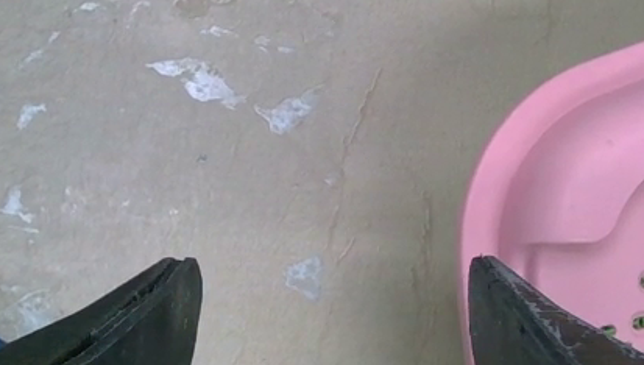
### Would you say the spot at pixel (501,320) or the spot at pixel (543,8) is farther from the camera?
The spot at pixel (543,8)

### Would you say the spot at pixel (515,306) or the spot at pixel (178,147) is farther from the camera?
The spot at pixel (178,147)

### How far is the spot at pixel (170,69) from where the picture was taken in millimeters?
288 mm

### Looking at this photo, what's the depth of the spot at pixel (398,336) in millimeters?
284 mm

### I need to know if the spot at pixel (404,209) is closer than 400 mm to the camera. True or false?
True

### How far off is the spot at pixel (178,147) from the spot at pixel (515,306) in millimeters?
203 mm

